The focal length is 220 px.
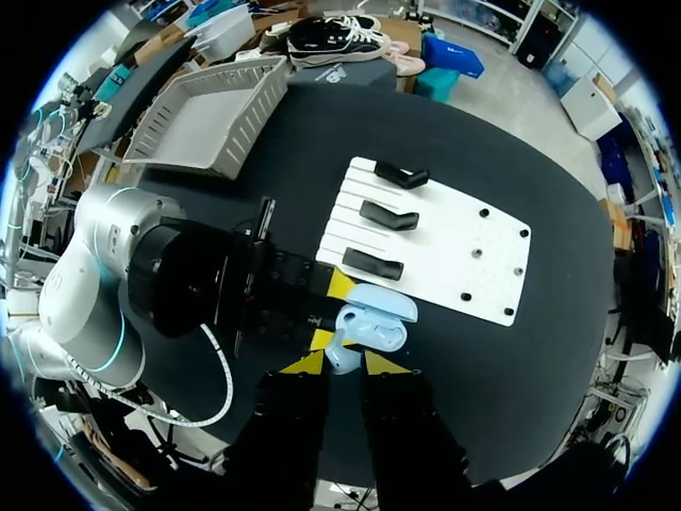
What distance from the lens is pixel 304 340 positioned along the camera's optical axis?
0.524 feet

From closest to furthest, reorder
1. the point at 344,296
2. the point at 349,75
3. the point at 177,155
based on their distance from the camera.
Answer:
1. the point at 344,296
2. the point at 177,155
3. the point at 349,75

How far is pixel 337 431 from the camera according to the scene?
27.3 centimetres

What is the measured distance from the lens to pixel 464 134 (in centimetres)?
28.8

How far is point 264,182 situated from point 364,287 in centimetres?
25.3

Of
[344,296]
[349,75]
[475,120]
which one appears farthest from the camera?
[349,75]

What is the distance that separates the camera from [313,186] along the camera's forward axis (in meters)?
0.298

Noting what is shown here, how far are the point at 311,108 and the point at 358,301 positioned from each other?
0.346 meters

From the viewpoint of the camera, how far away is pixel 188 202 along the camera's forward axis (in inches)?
12.46

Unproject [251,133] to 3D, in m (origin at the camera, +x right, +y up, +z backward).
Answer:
(-0.151, 0.216, -0.293)

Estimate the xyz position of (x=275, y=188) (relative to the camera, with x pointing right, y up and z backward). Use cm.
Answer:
(-10.2, 11.5, -30.3)

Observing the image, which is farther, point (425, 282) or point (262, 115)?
point (262, 115)

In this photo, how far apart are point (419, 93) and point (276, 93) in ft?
3.121

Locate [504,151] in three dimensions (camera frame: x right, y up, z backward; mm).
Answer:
(280, 203, -281)

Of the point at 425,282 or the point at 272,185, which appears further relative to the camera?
the point at 272,185

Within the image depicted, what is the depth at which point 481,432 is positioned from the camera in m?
0.254

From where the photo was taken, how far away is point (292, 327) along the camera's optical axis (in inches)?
6.28

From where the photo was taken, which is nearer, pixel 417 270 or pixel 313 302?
pixel 313 302

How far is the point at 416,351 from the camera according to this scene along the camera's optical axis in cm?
27.3

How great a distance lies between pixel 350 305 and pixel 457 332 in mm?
202

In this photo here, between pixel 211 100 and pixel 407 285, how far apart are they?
0.559 metres

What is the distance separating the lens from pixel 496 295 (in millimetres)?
261

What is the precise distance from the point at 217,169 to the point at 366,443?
0.459 m
